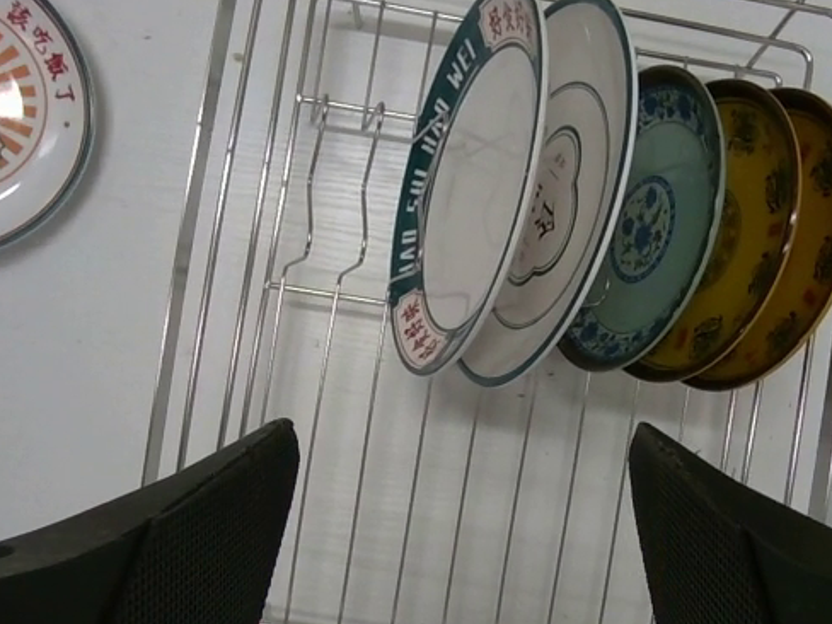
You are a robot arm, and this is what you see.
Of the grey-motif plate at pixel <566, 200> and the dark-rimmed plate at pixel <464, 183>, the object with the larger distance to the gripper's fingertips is the dark-rimmed plate.
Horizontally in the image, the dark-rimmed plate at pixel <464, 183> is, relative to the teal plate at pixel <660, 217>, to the left.
